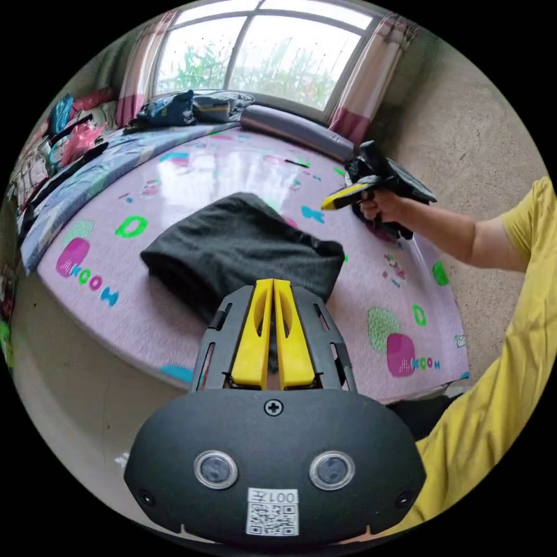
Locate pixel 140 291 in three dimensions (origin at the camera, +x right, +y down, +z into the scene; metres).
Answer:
(-0.265, 0.013, 0.240)

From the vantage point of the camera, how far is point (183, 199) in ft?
1.287

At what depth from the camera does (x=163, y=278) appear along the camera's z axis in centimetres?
25.9

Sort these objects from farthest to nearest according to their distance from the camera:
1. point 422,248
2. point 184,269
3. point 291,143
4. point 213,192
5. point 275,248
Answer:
point 291,143
point 422,248
point 213,192
point 275,248
point 184,269

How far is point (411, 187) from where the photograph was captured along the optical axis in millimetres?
428

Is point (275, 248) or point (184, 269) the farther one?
point (275, 248)

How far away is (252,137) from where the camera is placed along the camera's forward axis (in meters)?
0.884

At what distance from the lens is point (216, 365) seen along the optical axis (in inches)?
2.54

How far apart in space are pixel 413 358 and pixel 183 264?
0.618 m

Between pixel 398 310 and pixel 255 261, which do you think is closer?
pixel 255 261

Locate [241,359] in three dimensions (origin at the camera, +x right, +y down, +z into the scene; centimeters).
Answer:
(-1.8, 3.4, 6.9)

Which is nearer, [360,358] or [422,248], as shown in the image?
[360,358]

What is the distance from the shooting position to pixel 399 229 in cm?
63.4

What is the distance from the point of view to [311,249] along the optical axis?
355 mm

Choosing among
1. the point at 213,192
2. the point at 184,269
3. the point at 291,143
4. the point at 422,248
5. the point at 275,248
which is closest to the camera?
the point at 184,269

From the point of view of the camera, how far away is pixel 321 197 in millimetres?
610

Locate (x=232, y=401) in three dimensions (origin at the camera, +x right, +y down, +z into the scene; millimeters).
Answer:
(-17, 41, 47)

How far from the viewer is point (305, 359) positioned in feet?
0.230

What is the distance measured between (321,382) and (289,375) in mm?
14

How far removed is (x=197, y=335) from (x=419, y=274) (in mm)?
858

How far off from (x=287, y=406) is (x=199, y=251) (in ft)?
0.950

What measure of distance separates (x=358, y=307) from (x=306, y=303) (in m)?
0.334

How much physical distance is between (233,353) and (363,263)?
19.74 inches
